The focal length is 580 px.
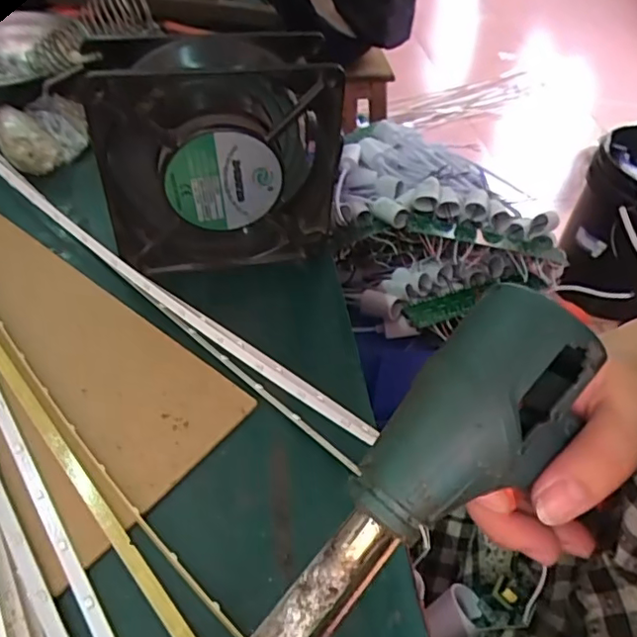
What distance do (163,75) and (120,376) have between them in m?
0.140

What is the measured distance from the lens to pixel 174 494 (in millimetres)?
247

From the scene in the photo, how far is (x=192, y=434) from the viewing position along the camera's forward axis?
26.5 cm

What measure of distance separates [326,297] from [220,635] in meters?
0.187

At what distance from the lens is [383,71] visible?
1.252 metres

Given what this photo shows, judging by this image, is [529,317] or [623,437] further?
[623,437]

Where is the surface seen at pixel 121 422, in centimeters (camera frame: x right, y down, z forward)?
(-9.0, 4.7, 26.5)

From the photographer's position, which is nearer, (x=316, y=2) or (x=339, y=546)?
(x=339, y=546)

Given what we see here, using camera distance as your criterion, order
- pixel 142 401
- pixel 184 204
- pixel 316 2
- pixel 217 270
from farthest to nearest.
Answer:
1. pixel 316 2
2. pixel 217 270
3. pixel 184 204
4. pixel 142 401

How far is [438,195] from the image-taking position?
73.6 cm

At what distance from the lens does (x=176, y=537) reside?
0.770ft

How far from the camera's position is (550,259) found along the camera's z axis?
0.736m

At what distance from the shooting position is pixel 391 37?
1255mm

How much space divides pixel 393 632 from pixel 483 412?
104 millimetres

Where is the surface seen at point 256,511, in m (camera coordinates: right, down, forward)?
(-0.026, 0.081, 0.246)

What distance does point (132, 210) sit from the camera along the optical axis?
320 mm

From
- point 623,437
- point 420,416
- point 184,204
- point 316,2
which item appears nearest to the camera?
point 420,416

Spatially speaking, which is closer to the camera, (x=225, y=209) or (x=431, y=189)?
(x=225, y=209)

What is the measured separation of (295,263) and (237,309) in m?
0.053

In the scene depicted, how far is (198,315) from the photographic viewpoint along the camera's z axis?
0.295 metres

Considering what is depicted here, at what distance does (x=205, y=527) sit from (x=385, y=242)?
21.77 inches

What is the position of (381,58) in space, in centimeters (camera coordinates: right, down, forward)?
(13.4, -55.5, 125.1)

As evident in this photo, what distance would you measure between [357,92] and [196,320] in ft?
3.725
